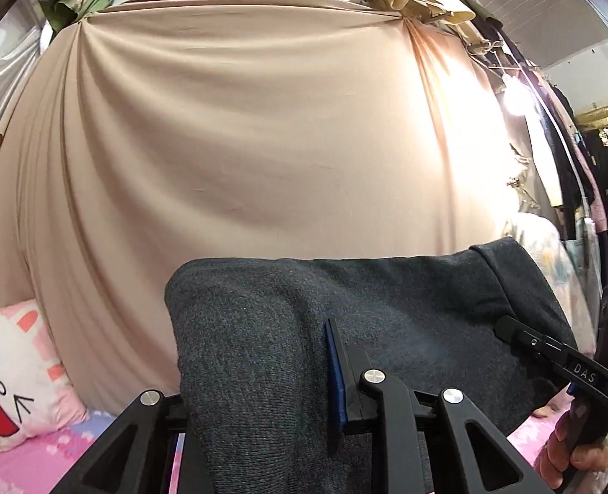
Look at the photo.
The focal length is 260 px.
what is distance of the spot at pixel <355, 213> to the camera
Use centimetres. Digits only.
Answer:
50.9
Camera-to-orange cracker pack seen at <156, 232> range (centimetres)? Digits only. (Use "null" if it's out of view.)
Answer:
null
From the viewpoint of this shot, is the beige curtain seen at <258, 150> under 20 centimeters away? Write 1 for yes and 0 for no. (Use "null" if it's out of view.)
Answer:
0
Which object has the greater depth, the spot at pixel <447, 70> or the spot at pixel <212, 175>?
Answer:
spot at pixel <447, 70>
